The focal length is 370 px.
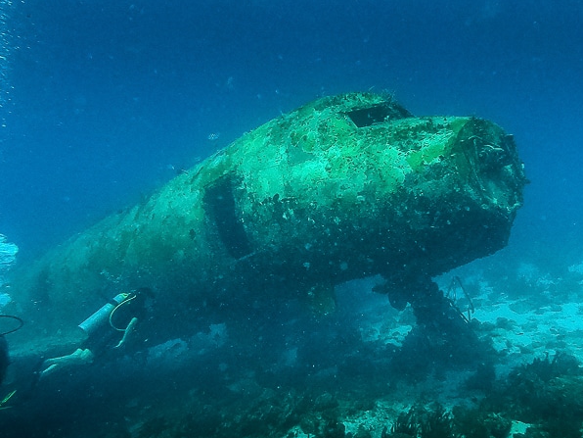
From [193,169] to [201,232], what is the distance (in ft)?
6.38

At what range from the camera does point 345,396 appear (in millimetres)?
6737

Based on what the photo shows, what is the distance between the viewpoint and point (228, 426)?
6242 mm

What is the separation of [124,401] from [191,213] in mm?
4407

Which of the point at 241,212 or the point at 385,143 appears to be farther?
the point at 241,212

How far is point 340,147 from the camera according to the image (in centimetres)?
573

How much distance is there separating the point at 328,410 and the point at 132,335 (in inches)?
215

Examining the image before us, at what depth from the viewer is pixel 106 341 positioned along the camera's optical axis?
9.10m

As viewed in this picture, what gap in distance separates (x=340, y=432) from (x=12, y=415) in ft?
21.9

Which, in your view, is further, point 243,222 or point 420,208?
point 243,222

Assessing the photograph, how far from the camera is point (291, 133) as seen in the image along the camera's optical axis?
255 inches

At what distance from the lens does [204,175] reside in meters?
7.95

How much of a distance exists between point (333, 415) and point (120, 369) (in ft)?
25.3

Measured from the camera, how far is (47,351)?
972 cm

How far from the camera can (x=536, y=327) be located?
12002 mm

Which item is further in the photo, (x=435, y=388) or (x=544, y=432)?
(x=435, y=388)

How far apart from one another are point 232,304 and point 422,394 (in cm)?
423

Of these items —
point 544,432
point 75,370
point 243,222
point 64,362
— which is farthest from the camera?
point 75,370

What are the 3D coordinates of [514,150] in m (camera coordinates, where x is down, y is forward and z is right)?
(-1.10, 5.36, 3.55)

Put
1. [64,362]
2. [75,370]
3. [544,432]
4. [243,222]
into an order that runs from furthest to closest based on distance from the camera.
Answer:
[75,370] > [64,362] > [243,222] > [544,432]

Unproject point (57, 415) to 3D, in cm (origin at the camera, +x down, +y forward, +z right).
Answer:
(383, 799, -443)

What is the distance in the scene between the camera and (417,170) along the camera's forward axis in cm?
490

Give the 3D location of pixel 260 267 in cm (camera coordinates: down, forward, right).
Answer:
(88, 688, -48)
